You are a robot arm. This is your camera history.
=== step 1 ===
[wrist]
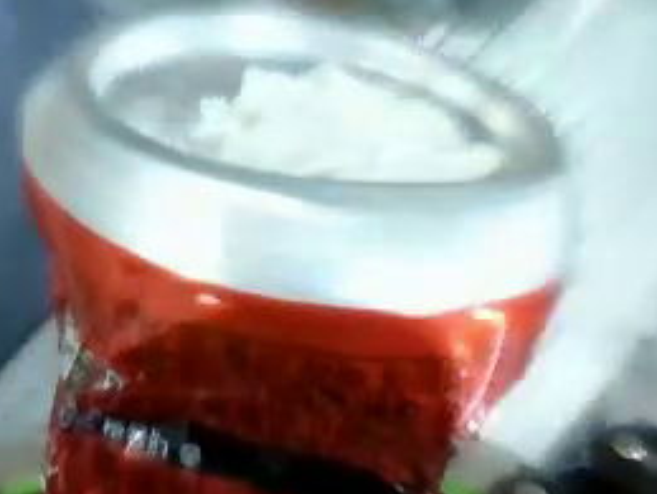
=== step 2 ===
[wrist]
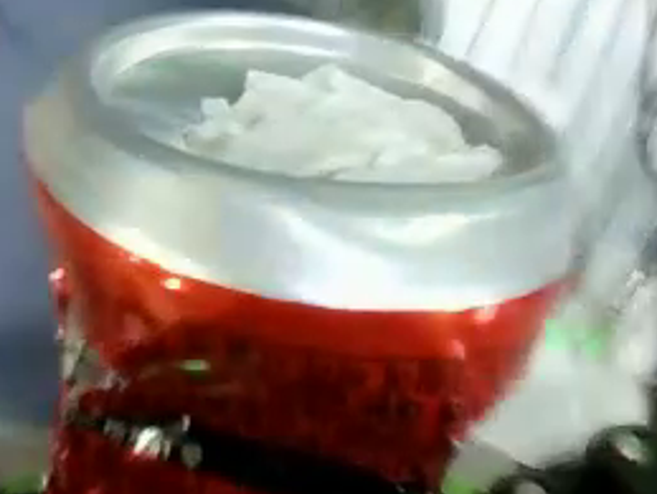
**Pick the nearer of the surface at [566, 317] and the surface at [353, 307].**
The surface at [353, 307].

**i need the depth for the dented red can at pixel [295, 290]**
9.2 cm.

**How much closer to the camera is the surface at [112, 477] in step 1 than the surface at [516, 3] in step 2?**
44.2 cm.

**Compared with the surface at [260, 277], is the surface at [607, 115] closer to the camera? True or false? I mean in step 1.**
False.

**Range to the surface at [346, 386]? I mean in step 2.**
9.7 cm.

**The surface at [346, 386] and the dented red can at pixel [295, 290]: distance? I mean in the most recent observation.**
1.3 cm.

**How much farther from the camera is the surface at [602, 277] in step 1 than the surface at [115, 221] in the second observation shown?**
72.7 cm.

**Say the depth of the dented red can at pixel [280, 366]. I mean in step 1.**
9.8 cm.

